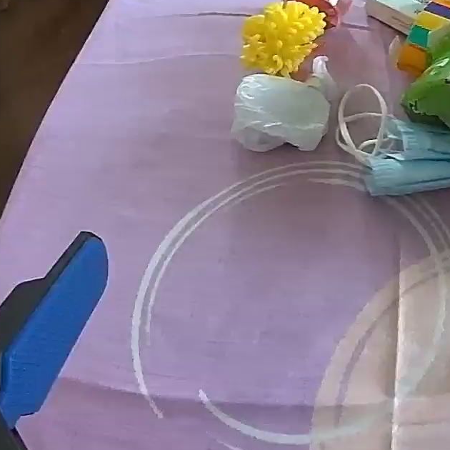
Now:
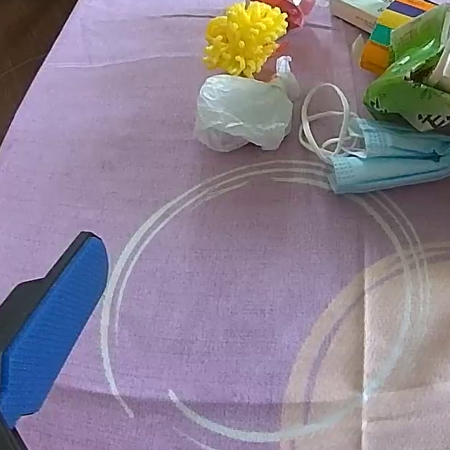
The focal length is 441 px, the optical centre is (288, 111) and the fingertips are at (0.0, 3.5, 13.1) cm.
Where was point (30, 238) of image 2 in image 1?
[62, 235]
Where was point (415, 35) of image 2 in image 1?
out of view
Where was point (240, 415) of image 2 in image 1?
[271, 417]
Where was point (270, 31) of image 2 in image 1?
[308, 30]
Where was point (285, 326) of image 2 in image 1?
[320, 329]
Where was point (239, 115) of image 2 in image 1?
[277, 115]
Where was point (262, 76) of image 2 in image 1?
[299, 76]
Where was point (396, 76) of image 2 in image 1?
[435, 79]
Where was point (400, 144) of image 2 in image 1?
[438, 147]
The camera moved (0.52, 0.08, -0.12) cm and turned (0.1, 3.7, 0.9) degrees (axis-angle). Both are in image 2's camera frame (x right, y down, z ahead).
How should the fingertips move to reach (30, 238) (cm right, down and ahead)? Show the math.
In image 1: (62, 235)
Lens distortion: too large to triangulate
Depth ≈ 19.6 cm
Right of the camera ≈ -13.6 cm
Down from the camera ≈ 6.7 cm
Offset = (right, down, depth) − fingertips = (-13.6, 6.7, 19.6) − (0.0, 3.5, 13.1) = (-13.6, 3.2, 6.5) cm
If I closed now, would that point be between the fingertips? no
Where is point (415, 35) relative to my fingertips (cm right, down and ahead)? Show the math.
In image 1: out of view, so can't triangulate
Depth ≈ 22.3 cm
Right of the camera ≈ 6.7 cm
Down from the camera ≈ -4.0 cm
Offset = (right, down, depth) − fingertips = (6.7, -4.0, 22.3) − (0.0, 3.5, 13.1) = (6.7, -7.5, 9.2) cm
If I closed now, would that point be between the fingertips? no
